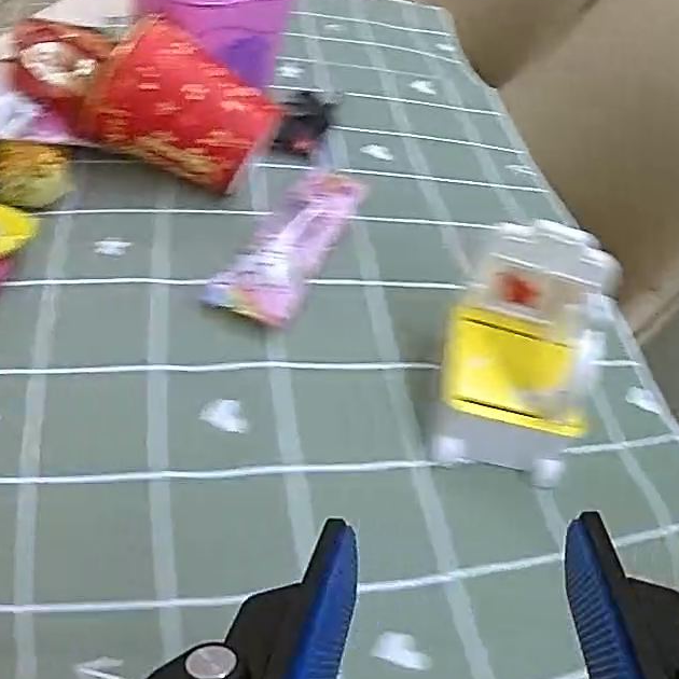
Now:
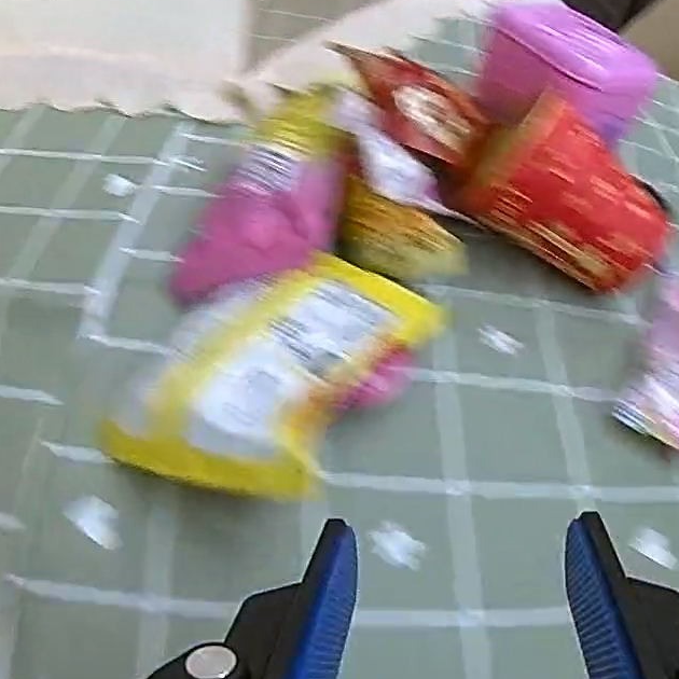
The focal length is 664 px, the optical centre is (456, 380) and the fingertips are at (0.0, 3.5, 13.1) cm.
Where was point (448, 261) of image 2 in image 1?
[59, 182]
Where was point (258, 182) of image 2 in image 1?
out of view
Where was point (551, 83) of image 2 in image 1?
[157, 10]
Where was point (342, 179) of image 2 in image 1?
out of view
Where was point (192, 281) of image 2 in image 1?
out of view
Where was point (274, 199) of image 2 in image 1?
out of view
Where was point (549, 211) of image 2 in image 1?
[149, 123]
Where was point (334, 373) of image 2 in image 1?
out of view
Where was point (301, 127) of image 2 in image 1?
out of view
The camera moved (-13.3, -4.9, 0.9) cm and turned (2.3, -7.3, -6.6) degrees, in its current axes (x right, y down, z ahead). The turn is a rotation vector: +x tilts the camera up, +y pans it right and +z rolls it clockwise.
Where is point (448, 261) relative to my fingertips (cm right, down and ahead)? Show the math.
In image 1: (59, 182)
Lens distortion: too large to triangulate
Estimated depth ~ 27.6 cm
Right of the camera = (x - centre x) * depth / focal length = (448 - 456) * 27.6 / 664 = -0.3 cm
Down from the camera = (y - centre y) * depth / focal length = (261 - 380) * 27.6 / 664 = -4.9 cm
Offset = (right, down, depth) - fingertips = (-0.3, -4.9, 27.6) - (0.0, 3.5, 13.1) = (-0.3, -8.4, 14.5) cm
Would closing now pinch that exact spot? no
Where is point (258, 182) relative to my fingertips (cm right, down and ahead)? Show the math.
In image 1: out of view, so can't triangulate
Estimated depth ~ 24.9 cm
Right of the camera ~ -7.9 cm
Down from the camera ~ -7.9 cm
Offset = (right, down, depth) - fingertips = (-7.9, -7.9, 24.9) - (0.0, 3.5, 13.1) = (-7.9, -11.4, 11.8) cm
Would closing now pinch that exact spot? no
